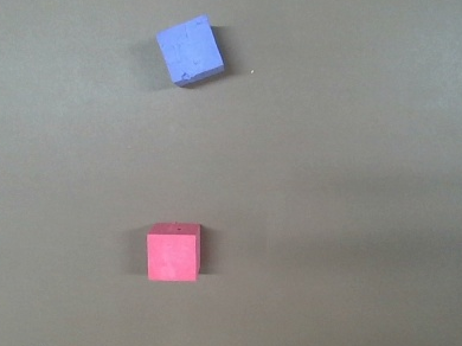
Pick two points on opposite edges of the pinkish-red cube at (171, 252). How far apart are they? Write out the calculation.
Physical span ~ 6.5 cm
Edge pixels: (147, 252), (200, 252)
Span in pixels = 200 - 147 = 53 px
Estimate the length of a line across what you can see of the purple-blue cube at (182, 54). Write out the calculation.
Physical span ~ 6.1 cm
Edge pixels: (165, 61), (216, 42)
Span in pixels = sqrt((216 - 165)**2 + (61 - 42)**2) = 54 px
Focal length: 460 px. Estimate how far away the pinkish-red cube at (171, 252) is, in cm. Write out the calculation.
Depth = focal length * physical span / span in pixels = 460 * 6.5 / 53 = 56.4 cm
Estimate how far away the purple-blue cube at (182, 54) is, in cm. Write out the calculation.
Depth = focal length * physical span / span in pixels = 460 * 6.1 / 54 = 52.0 cm
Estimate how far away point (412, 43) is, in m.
0.558
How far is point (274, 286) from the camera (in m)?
0.623
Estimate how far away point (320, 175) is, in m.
0.593
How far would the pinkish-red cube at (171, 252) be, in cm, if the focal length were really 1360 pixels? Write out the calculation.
Depth = focal length * physical span / span in pixels = 1360 * 6.5 / 53 = 166.8 cm
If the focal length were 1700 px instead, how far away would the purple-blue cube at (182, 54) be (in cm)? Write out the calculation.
Depth = focal length * physical span / span in pixels = 1700 * 6.1 / 54 = 192.0 cm
